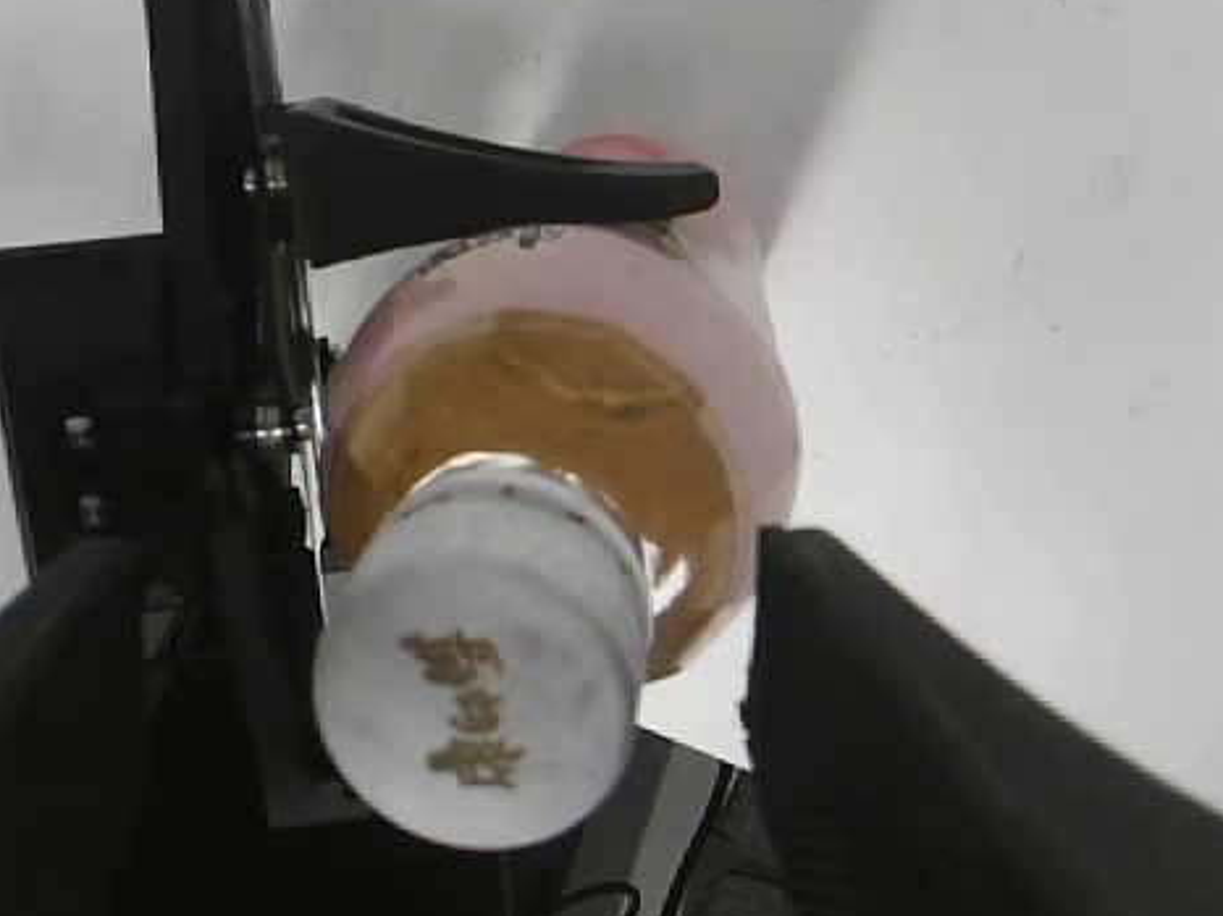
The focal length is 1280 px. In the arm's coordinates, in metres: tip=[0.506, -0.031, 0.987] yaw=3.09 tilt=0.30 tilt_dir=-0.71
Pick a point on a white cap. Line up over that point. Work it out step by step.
White cap: at (484, 654)
Spot straight below the gripper: (450, 629)
Offset right in the image ~ 0.005 m
Offset up in the image ~ 0.003 m
Image right, in the arm's axes = (cos(yaw), sin(yaw)) = (cos(3.09), sin(3.09)) = (-0.999, 0.052)
Image up, in the arm's axes = (-sin(yaw), cos(yaw)) = (-0.052, -0.999)
Move = offset right * image right + offset up * image up = 0.005 * (-0.999, 0.052) + 0.003 * (-0.052, -0.999) = (-0.005, -0.003) m
Goal = tip + move = (0.506, -0.031) + (-0.005, -0.003) = (0.501, -0.034) m
Length of the move = sqrt((-0.005)**2 + (-0.003)**2) = 0.006 m
Already lined up (within 0.02 m)? 0.006 < 0.02, so yes
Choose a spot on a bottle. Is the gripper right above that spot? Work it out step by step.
Bottle: at (565, 444)
Spot straight below the gripper: (450, 629)
Offset right in the image ~ 0.007 m
Offset up in the image ~ 0.012 m
Image right, in the arm's axes = (cos(yaw), sin(yaw)) = (cos(3.09), sin(3.09)) = (-0.999, 0.052)
Image up, in the arm's axes = (-sin(yaw), cos(yaw)) = (-0.052, -0.999)
Move = offset right * image right + offset up * image up = 0.007 * (-0.999, 0.052) + 0.012 * (-0.052, -0.999) = (-0.008, -0.012) m
Goal = tip + move = (0.506, -0.031) + (-0.008, -0.012) = (0.498, -0.043) m
Length of the move = sqrt((-0.008)**2 + (-0.012)**2) = 0.014 m
Lined up (within 0.02 m)? 0.014 < 0.02, so yes
